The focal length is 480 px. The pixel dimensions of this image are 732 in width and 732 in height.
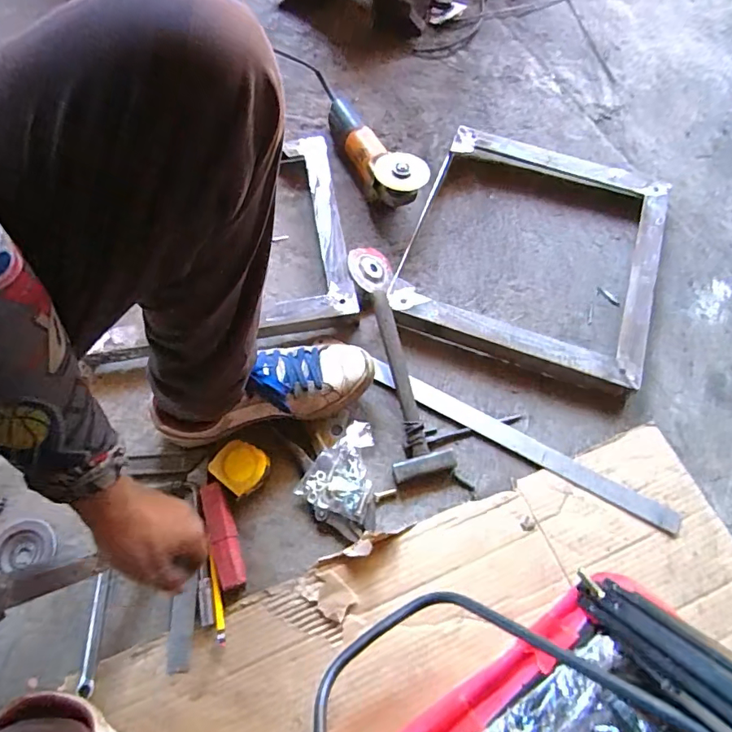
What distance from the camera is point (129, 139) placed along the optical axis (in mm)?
286

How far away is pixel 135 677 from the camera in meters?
0.530

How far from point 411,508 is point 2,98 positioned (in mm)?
542

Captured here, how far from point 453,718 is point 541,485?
0.282m

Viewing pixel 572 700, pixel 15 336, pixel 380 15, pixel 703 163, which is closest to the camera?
pixel 15 336

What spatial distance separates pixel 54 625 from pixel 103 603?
6.4 cm

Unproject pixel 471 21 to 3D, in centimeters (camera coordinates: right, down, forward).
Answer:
(22.8, -74.5, 104.3)

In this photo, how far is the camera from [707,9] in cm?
112.5

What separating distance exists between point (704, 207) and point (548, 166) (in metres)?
0.293

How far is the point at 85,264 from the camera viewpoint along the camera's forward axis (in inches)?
13.36

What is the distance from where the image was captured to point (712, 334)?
28.95 inches

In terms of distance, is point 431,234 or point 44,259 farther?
point 431,234

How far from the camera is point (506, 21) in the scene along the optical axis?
3.497ft

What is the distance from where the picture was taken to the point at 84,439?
1.059 feet

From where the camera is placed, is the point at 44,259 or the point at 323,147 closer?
the point at 44,259

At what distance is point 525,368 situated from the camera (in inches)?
27.39

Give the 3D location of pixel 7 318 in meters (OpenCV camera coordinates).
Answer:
(-0.197, -0.026, 0.266)

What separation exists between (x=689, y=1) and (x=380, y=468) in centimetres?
134.3

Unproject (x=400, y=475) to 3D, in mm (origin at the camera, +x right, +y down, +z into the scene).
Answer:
(44, 139, 611)

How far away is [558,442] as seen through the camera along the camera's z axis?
653 millimetres

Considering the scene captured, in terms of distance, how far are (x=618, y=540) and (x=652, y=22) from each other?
1170 mm

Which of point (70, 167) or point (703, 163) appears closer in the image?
point (70, 167)

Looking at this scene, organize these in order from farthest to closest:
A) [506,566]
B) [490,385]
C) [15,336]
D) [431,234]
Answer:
[431,234]
[490,385]
[506,566]
[15,336]
